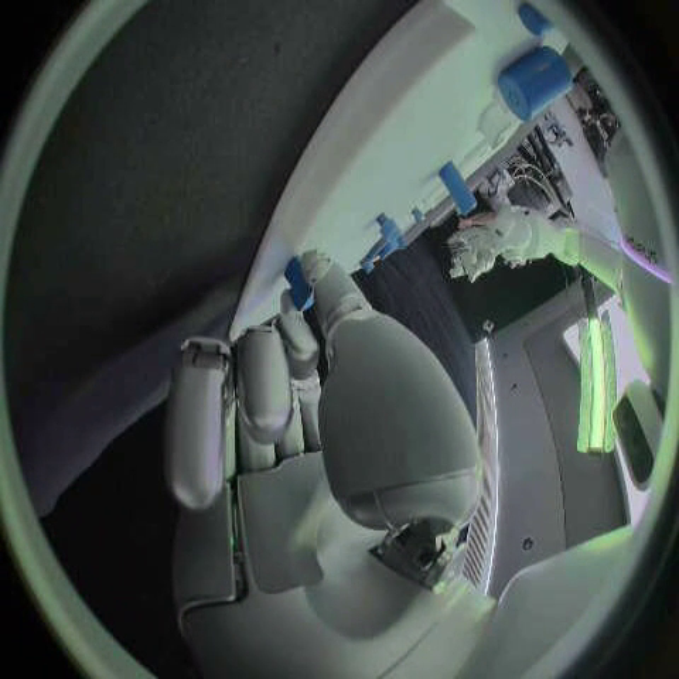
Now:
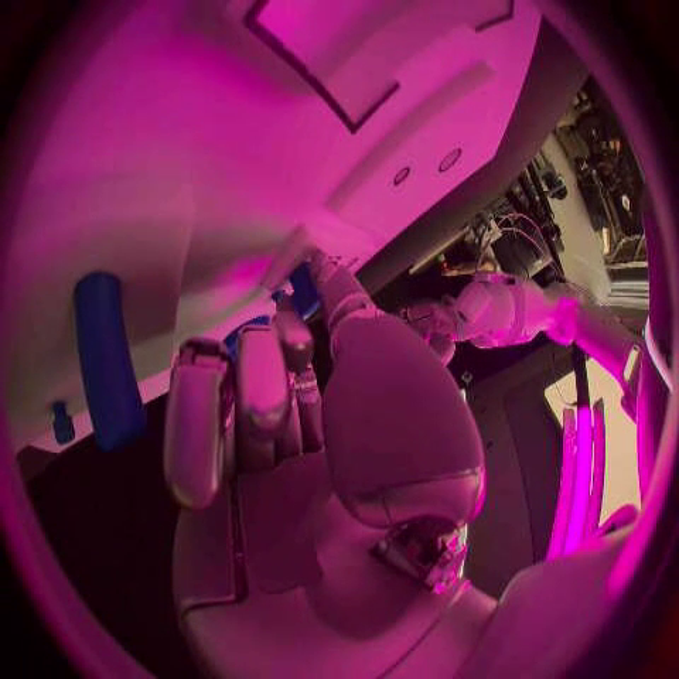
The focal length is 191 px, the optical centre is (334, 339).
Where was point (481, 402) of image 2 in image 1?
[503, 348]
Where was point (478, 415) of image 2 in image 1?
[501, 360]
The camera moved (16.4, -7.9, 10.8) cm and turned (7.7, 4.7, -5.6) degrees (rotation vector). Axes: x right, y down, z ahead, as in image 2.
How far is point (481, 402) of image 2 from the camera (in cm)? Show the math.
Same point in image 1: (503, 348)
Lens distortion: too large to triangulate
Depth by eye ≈ 210.9 cm
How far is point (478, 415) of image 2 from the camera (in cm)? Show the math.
Same point in image 1: (501, 360)
Lens distortion: too large to triangulate
Depth by eye ≈ 202.2 cm
